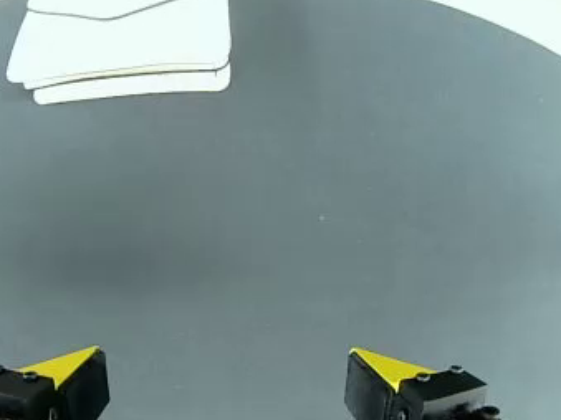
how far apart the point at (166, 391) and the point at (330, 369)
Measure in millimetres. Format: JSON
=> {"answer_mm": 166}
Camera distance of the point at (437, 311)? Measure in millimetres. Format: JSON
=> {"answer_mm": 346}
From where this photo was taken, how far away is the point at (330, 369)? Measure in millimetres. Format: JSON
=> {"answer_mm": 326}
I'd like the distance from the camera to the point at (63, 93). Measure in millimetres. Format: JSON
=> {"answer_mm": 281}
